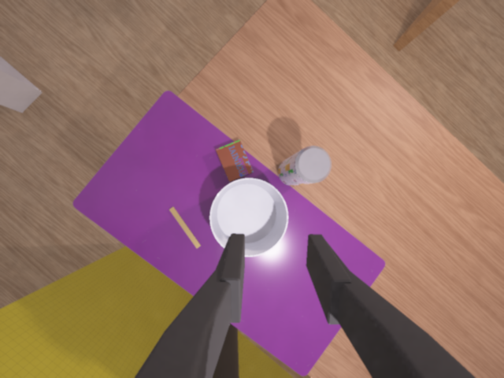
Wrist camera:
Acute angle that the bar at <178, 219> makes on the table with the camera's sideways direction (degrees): 55
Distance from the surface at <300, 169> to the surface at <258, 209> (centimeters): 15.2
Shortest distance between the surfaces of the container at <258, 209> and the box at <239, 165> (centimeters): 0.8
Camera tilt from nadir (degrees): 5
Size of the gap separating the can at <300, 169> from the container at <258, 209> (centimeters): 2.8
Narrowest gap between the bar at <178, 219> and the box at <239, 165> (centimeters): 11.2
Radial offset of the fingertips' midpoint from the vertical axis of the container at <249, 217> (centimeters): 1.5
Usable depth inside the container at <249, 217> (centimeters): 7.0
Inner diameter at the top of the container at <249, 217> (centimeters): 12.4
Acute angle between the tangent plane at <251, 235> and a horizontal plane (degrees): 0
